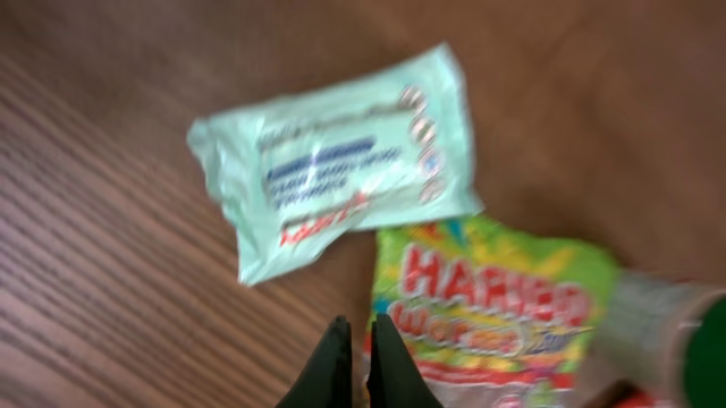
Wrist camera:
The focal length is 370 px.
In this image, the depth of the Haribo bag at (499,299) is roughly 18.8 centimeters.
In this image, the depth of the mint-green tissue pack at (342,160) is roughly 16.7 centimeters.
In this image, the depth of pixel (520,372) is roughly 19.1 centimeters.
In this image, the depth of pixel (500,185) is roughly 21.4 centimeters.
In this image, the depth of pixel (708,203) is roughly 24.9 centimeters.
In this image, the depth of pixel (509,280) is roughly 19.5 centimeters.
